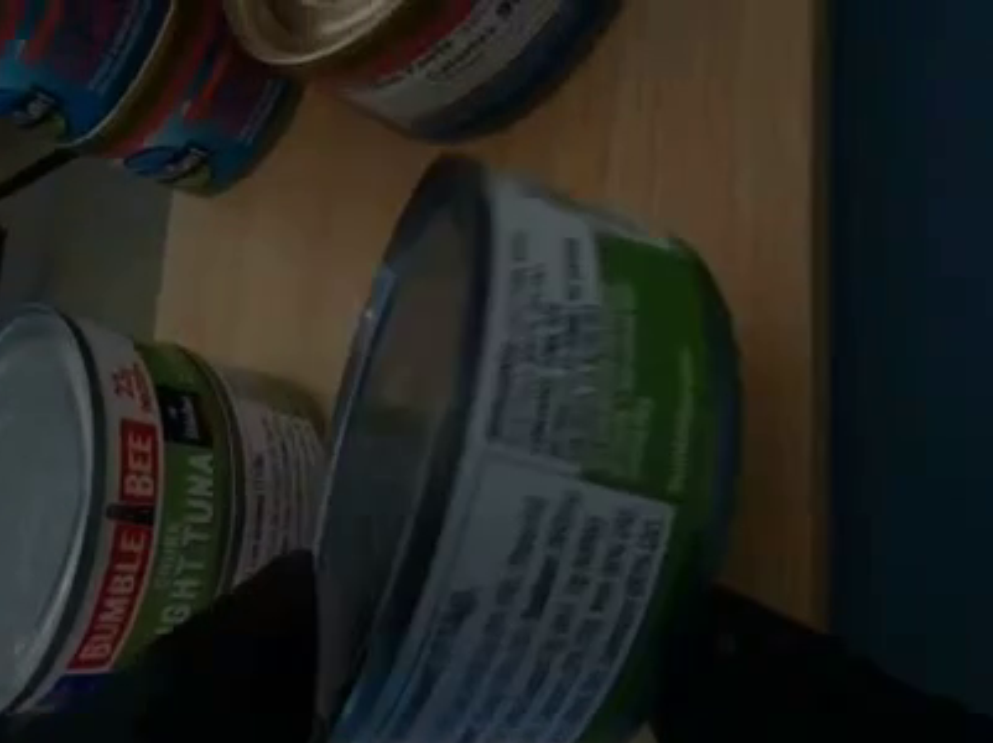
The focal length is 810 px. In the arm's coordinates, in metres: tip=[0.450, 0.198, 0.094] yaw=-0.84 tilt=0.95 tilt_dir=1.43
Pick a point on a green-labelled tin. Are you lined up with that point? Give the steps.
Green-labelled tin: pixel (560, 471)
Going straight down, the gripper lands at: (490, 593)
Error right in the picture ≈ 0.027 m
Error up in the picture ≈ 0.007 m
Picture right, in the arm's axes = (cos(yaw), sin(yaw)) = (cos(-0.84), sin(-0.84)) = (0.667, -0.745)
Picture up, in the arm's axes = (-sin(yaw), cos(yaw)) = (0.745, 0.667)
Move = error right × picture right + error up × picture up = 0.027 × (0.667, -0.745) + 0.007 × (0.745, 0.667) = (0.023, -0.015) m
Goal = tip + move = (0.450, 0.198) + (0.023, -0.015) = (0.473, 0.183) m
Distance to move = √(0.023² + (-0.015)²) = 0.027 m
Lined up (within 0.02 m)? 0.027 ≥ 0.02, so no
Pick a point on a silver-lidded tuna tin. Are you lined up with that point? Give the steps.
Silver-lidded tuna tin: pixel (43, 518)
Going straight down, the gripper lands at: (490, 593)
Error right in the picture ≈ -0.083 m
Error up in the picture ≈ 0.020 m
Picture right, in the arm's axes = (cos(yaw), sin(yaw)) = (cos(-0.84), sin(-0.84)) = (0.667, -0.745)
Picture up, in the arm's axes = (-sin(yaw), cos(yaw)) = (0.745, 0.667)
Move = error right × picture right + error up × picture up = -0.083 × (0.667, -0.745) + 0.020 × (0.745, 0.667) = (-0.040, 0.075) m
Goal = tip + move = (0.450, 0.198) + (-0.040, 0.075) = (0.410, 0.273) m
Distance to move = √((-0.040)² + 0.075²) = 0.085 m
Lined up (within 0.02 m)? 0.085 ≥ 0.02, so no
